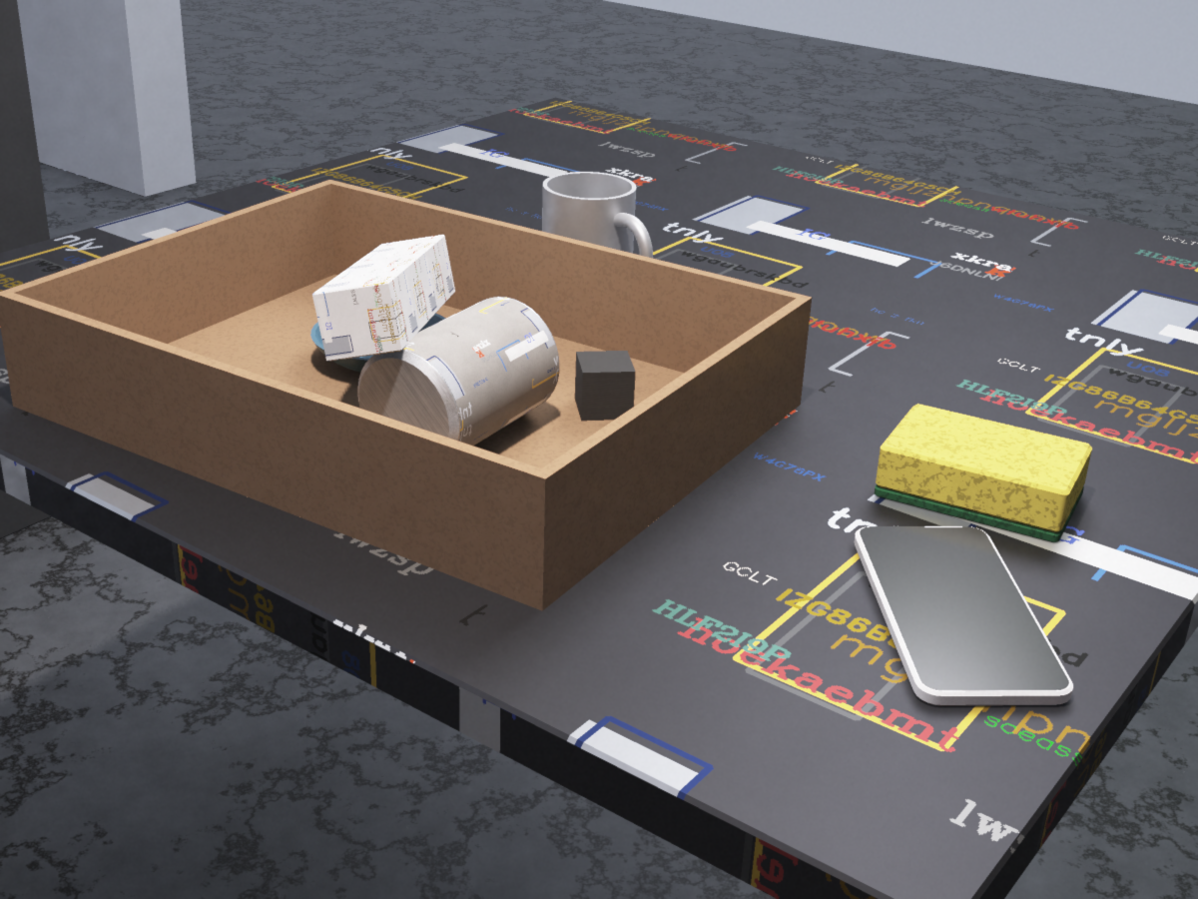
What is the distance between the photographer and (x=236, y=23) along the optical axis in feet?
17.904

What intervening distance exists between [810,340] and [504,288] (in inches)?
8.77

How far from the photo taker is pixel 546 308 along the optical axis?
1046 millimetres

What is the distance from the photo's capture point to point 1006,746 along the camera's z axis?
659mm

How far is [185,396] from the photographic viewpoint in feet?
2.731

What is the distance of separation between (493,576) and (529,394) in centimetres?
16.9

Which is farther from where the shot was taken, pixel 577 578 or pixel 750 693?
pixel 577 578

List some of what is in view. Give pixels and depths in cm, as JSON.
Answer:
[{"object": "can", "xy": [466, 373], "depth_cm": 84.2}, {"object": "box", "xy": [383, 298], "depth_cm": 82.0}]

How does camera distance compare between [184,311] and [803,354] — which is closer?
[803,354]

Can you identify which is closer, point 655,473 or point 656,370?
point 655,473

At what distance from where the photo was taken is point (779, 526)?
827 mm

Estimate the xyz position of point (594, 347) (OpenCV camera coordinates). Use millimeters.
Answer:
(-3, -71, 1036)

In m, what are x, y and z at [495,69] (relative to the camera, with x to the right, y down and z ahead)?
(-0.345, -1.266, 4.950)

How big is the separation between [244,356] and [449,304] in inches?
6.49

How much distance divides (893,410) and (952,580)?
22.3 centimetres

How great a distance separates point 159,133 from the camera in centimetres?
357.8

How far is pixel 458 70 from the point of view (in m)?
4.918

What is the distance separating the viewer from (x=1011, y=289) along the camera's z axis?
117.9 cm
